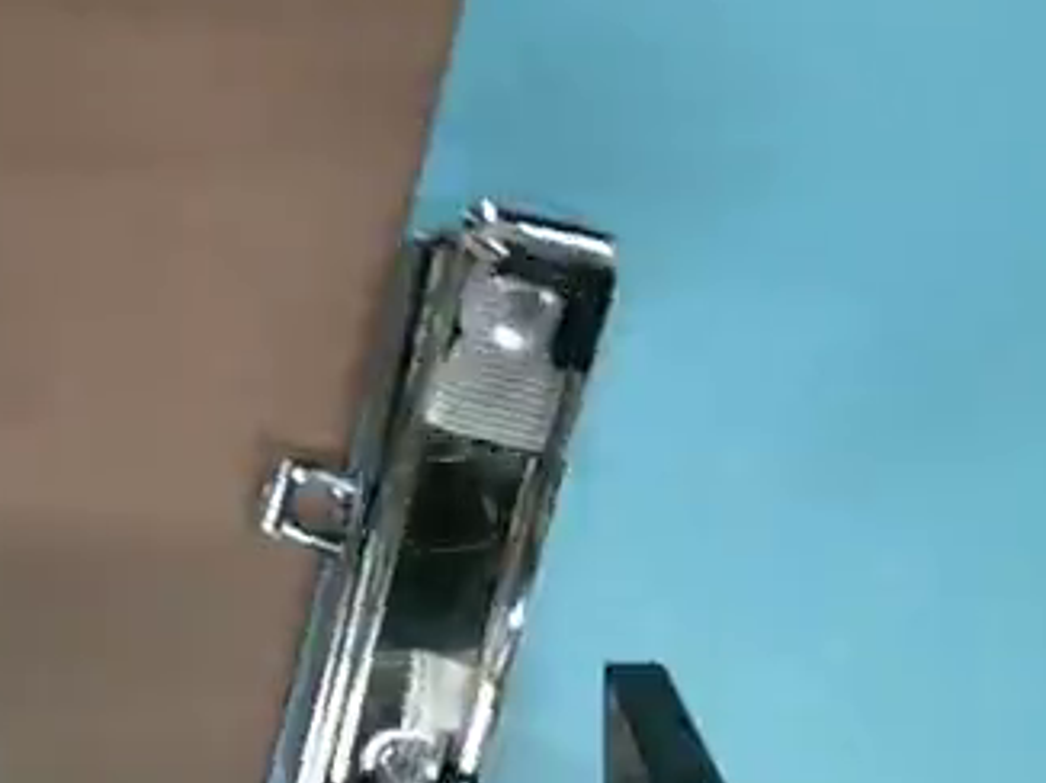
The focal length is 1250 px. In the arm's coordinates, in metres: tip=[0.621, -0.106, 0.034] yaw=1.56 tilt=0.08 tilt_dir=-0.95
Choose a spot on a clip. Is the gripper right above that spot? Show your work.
Clip: at (460, 540)
Going straight down, the gripper lands at: (318, 603)
Error right in the image ≈ 0.020 m
Error up in the image ≈ 0.011 m
Image right, in the arm's axes = (cos(yaw), sin(yaw)) = (cos(1.56), sin(1.56)) = (0.011, 1.000)
Image up, in the arm's axes = (-sin(yaw), cos(yaw)) = (-1.000, 0.011)
Move = error right × image right + error up × image up = 0.020 × (0.011, 1.000) + 0.011 × (-1.000, 0.011) = (-0.011, 0.020) m
Goal = tip + move = (0.621, -0.106) + (-0.011, 0.020) = (0.610, -0.086) m
Length of the move = √((-0.011)² + 0.020²) = 0.023 m
Lined up (within 0.02 m)? 0.023 ≥ 0.02, so no
